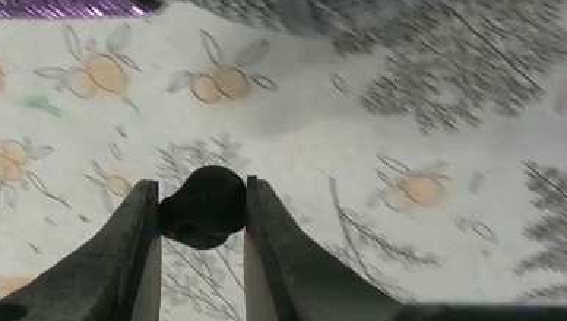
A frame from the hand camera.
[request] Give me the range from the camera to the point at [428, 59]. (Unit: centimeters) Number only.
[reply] 15.7
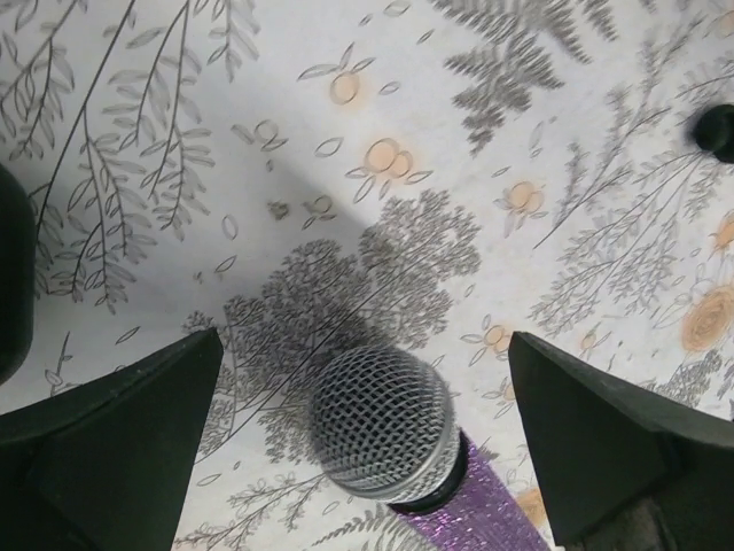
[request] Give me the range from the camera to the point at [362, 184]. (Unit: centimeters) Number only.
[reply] 16.0
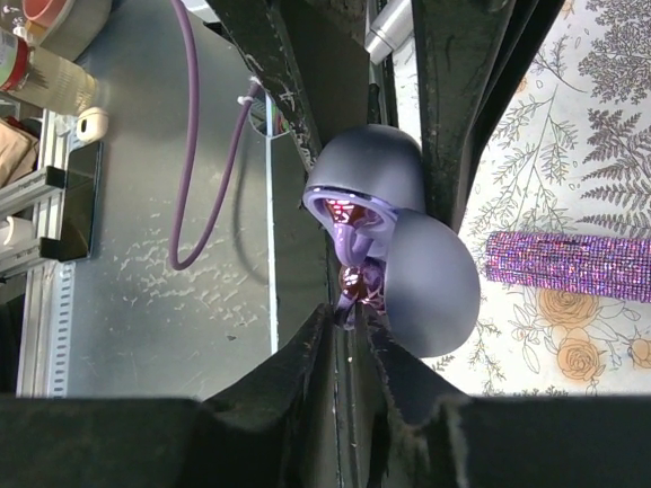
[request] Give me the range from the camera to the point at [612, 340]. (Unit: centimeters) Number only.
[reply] 30.9
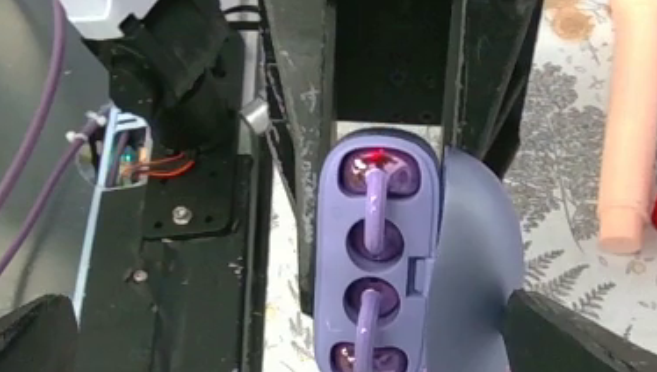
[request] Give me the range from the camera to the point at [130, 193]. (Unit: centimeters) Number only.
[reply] 59.2
